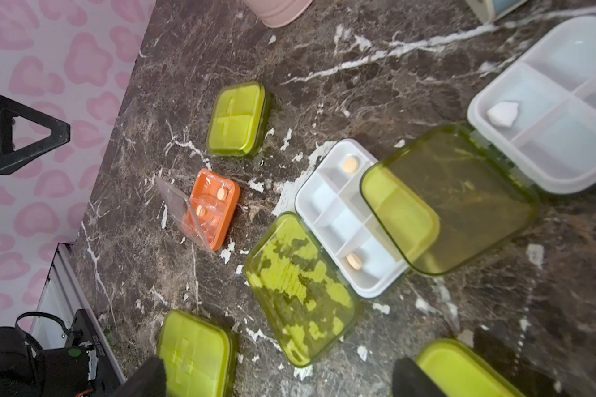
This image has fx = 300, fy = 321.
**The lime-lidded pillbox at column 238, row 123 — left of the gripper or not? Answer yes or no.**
Yes.

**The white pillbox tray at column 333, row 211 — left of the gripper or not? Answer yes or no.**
No.

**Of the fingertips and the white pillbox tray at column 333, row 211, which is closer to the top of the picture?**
The white pillbox tray at column 333, row 211.

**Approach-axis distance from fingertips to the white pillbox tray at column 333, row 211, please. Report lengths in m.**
0.125 m.

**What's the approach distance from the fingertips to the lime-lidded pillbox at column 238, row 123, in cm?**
23.5 cm.

